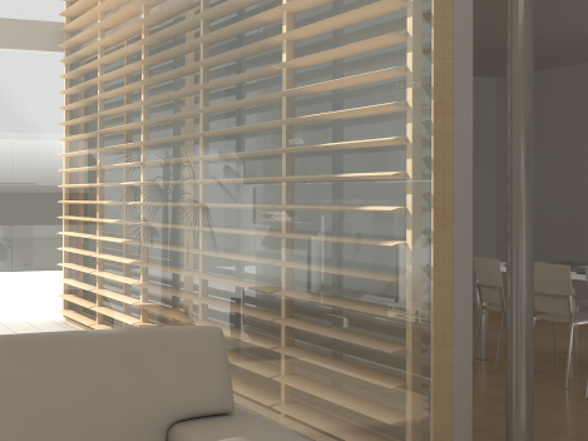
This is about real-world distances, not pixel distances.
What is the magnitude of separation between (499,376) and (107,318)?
4.24 m

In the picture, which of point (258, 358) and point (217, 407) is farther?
point (258, 358)

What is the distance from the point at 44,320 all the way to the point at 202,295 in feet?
2.00

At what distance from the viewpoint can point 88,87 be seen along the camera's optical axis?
4.15 metres

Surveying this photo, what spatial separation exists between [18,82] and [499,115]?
385 inches

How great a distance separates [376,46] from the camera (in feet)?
15.2

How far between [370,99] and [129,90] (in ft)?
3.37

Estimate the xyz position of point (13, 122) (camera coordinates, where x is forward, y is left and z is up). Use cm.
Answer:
(404, 101, 36)

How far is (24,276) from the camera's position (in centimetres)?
407

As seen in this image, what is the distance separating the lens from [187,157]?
4.31 m

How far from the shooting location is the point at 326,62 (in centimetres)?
454

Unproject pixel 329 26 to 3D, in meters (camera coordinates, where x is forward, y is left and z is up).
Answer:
(4.54, -0.14, 0.80)

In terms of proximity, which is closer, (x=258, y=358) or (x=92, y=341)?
(x=92, y=341)

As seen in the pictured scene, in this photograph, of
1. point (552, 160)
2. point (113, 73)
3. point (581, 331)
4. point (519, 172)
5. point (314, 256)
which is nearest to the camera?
point (113, 73)

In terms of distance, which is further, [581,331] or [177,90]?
[581,331]

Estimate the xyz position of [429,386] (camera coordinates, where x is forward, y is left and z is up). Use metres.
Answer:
(4.77, -0.58, -0.71)

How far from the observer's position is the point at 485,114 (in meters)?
13.2

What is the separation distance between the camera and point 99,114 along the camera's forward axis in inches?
164

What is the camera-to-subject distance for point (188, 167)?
14.1 ft

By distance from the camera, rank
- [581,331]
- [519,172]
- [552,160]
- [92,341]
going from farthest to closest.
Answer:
[552,160], [581,331], [519,172], [92,341]

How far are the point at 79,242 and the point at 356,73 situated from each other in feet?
4.38

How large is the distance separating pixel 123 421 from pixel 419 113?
6.73 feet

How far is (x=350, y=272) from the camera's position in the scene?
4.61m
